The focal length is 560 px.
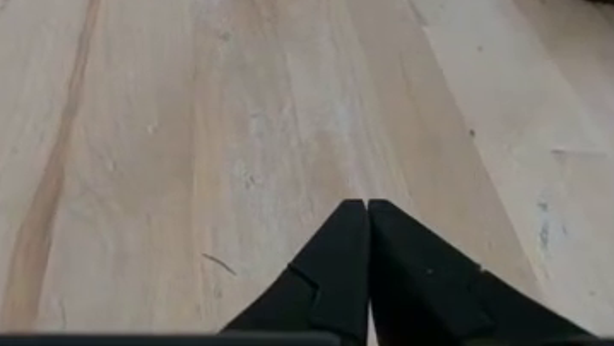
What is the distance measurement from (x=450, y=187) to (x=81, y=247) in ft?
0.51

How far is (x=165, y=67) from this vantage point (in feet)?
0.83

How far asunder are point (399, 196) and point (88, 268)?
0.13m

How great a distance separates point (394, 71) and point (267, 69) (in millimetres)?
74

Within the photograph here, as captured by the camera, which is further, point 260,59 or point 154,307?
point 260,59

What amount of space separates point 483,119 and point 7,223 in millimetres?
227

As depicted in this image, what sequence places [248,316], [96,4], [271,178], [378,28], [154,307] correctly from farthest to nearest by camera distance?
1. [378,28]
2. [96,4]
3. [271,178]
4. [154,307]
5. [248,316]

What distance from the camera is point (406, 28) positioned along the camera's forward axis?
33.4 cm

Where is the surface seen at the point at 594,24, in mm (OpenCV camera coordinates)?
(221, -114, 415)

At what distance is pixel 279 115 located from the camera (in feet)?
0.83

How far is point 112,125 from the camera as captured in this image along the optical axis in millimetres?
221

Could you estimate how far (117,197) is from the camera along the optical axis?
201 mm

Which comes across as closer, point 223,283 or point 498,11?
point 223,283

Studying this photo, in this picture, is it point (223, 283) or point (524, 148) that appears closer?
point (223, 283)

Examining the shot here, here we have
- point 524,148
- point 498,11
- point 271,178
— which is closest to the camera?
point 271,178

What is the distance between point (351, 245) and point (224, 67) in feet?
0.64

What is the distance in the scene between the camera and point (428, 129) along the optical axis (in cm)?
27.7

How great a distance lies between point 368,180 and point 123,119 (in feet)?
0.35

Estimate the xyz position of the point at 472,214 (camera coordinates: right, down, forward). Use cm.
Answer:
(7.3, 1.8, 24.6)

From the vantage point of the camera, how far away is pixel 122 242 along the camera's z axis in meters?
0.19

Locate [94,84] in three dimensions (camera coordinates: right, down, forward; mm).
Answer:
(-90, -37, 233)

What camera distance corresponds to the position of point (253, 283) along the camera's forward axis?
19.5 centimetres

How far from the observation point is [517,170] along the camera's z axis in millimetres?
275
